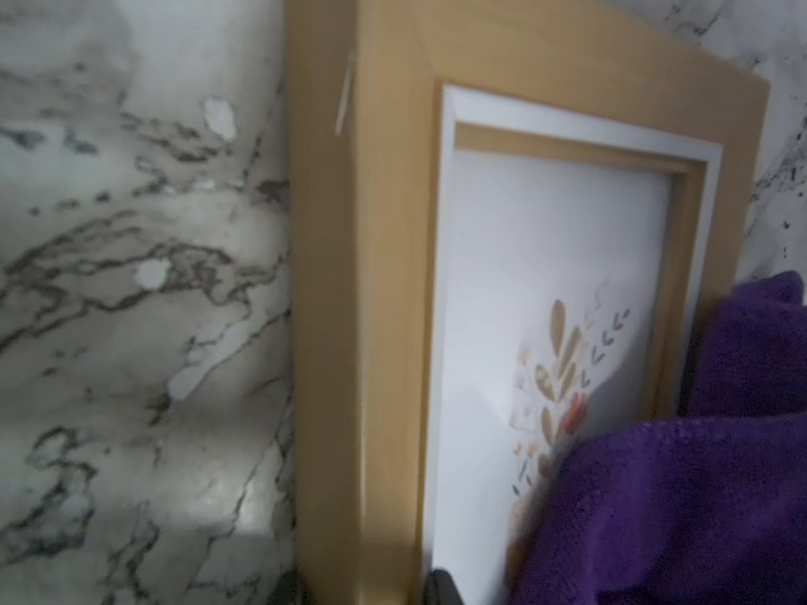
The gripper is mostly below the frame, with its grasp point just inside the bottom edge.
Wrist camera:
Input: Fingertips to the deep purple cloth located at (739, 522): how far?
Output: 9.3cm
